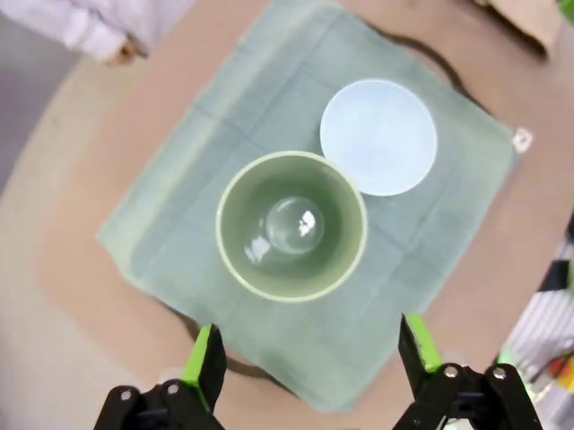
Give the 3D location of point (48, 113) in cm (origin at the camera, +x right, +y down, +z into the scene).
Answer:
(-120.9, -54.2, 128.2)

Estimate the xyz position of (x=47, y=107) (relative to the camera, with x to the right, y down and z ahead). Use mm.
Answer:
(-1222, -577, 1279)

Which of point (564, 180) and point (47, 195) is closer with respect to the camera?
point (564, 180)

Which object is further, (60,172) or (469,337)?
(60,172)

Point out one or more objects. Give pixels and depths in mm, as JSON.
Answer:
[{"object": "pale green cup", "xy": [291, 225], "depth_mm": 332}]

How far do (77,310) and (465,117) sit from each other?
538 mm

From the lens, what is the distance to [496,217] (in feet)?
1.128

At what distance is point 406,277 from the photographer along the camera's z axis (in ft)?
1.086

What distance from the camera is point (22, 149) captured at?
1285 millimetres

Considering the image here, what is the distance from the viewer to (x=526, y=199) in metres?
0.342

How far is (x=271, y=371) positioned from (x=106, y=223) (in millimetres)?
259

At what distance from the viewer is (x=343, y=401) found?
320 mm

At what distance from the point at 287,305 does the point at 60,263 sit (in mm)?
302

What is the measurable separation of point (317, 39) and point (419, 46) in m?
0.117

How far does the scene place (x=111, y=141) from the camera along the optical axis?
35.7 centimetres

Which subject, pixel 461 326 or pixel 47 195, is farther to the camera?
pixel 47 195

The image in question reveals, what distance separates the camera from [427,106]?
1.104ft

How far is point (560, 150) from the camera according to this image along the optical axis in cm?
34.1
